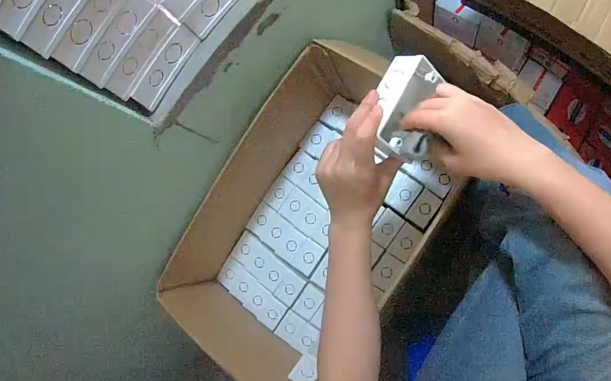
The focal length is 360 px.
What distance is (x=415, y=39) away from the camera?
650mm

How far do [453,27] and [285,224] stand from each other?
0.621 meters

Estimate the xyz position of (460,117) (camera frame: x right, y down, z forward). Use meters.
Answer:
(0.139, -0.068, 0.294)

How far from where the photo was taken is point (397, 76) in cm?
35.3

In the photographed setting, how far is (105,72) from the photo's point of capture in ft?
1.031

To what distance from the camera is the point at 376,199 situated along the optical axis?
39.3 cm

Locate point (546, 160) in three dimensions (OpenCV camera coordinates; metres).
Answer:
(0.211, -0.030, 0.260)

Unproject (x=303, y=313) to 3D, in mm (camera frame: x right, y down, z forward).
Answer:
(-9, 231, 641)

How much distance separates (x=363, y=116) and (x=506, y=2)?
1.958 ft

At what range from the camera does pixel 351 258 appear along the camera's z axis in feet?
1.311

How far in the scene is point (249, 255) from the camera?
0.688m

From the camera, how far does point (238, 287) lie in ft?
2.241

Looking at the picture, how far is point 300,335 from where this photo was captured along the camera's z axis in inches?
25.10

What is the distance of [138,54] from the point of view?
338mm
